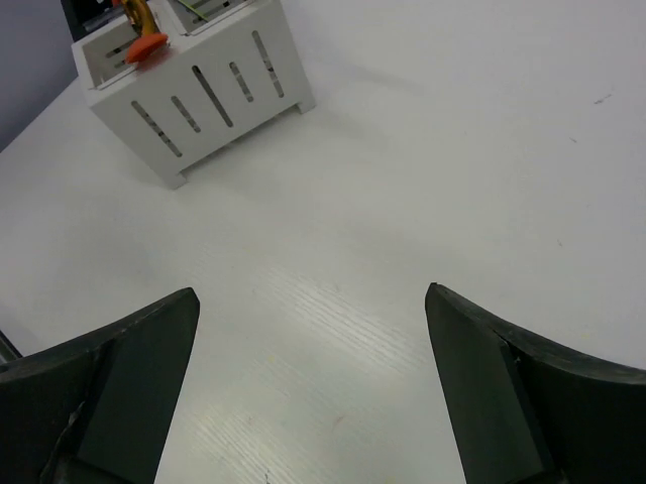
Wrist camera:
Query: Which is closer to the camera if you compare the surface at (441, 105) and the surface at (164, 403)?
Result: the surface at (164, 403)
Query: How far do you reckon the surface at (48, 325) is from the surface at (106, 358) in cm? Roughly is fine.
Result: 40 centimeters
Query: How far into the scene is the surface at (460, 440), counting from the camera in cm? Roughly is fine.
Result: 11 centimeters
Query: The surface at (48, 325) further away than the surface at (498, 418)?
Result: yes
Query: Can you tell how far the surface at (106, 358) is from the camera in cm? Roughly is fine.
Result: 9 centimeters
